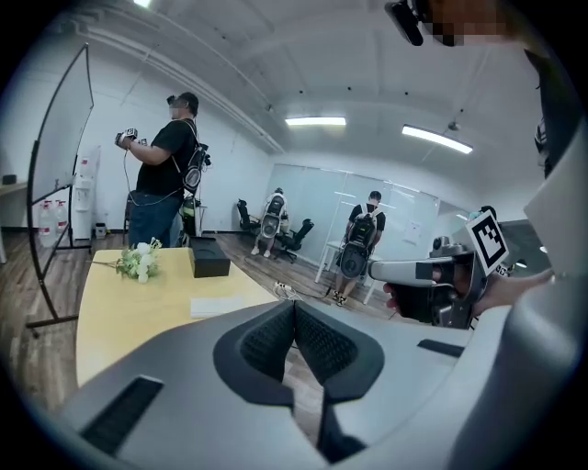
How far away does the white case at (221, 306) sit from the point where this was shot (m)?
0.381 meters
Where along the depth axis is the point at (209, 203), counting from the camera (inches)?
123.3 inches
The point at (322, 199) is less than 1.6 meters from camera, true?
no
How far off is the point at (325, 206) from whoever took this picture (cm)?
357.9 centimeters
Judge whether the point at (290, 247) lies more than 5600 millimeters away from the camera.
no
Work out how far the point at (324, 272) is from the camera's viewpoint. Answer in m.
3.257 meters
